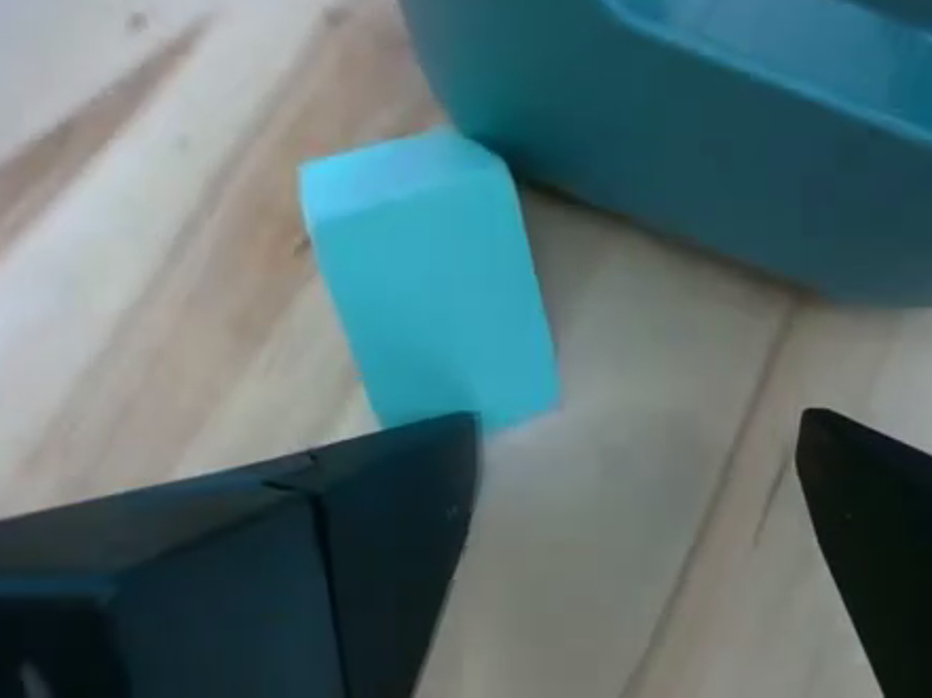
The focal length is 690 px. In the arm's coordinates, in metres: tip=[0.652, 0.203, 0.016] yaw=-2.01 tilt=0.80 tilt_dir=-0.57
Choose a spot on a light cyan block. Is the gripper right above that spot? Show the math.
Light cyan block: at (434, 284)
Going straight down, the gripper lands at: (631, 448)
Gap right in the picture ≈ -0.033 m
Gap up in the picture ≈ 0.020 m
Picture right, in the arm's axes = (cos(yaw), sin(yaw)) = (cos(-2.01), sin(-2.01)) = (-0.425, -0.905)
Picture up, in the arm's axes = (-sin(yaw), cos(yaw)) = (0.905, -0.425)
Move = gap right × picture right + gap up × picture up = -0.033 × (-0.425, -0.905) + 0.020 × (0.905, -0.425) = (0.032, 0.021) m
Goal = tip + move = (0.652, 0.203) + (0.032, 0.021) = (0.684, 0.224) m
Length of the move = √(0.032² + 0.021²) = 0.038 m
Lined up (within 0.02 m)? 0.038 ≥ 0.02, so no
